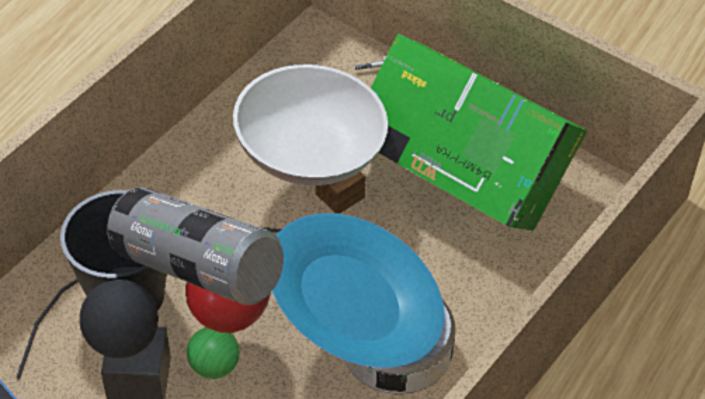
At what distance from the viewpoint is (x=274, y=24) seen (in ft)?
4.453

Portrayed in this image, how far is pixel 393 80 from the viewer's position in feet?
3.986

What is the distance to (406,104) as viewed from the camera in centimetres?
120.9

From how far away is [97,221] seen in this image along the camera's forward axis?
45.41 inches

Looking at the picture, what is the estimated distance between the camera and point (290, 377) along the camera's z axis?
1.133 metres

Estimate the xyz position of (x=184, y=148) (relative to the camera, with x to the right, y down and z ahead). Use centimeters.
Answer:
(-14.3, -4.4, 128.0)

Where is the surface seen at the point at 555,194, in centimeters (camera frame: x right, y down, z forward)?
(16.8, -0.4, 125.3)

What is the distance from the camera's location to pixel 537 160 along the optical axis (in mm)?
1163

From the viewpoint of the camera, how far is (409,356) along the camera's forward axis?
1083 mm

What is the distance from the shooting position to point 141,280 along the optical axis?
1107 millimetres

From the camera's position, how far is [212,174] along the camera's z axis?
126.1cm

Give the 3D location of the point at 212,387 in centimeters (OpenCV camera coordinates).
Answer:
(-10.5, 14.1, 112.6)
